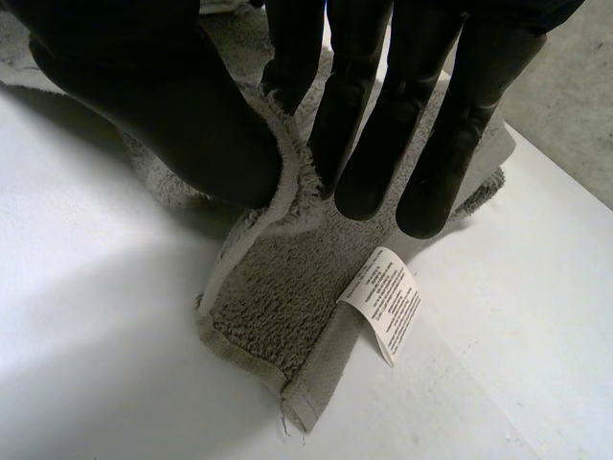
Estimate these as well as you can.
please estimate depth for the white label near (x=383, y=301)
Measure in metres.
0.187 metres
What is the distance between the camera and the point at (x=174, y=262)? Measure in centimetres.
15.6 centimetres
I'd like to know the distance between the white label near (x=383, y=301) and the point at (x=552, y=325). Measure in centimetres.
15.0 centimetres
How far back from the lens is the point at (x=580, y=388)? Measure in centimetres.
22.5 centimetres
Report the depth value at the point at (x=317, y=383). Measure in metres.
0.149 metres
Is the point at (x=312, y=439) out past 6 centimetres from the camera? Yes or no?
yes
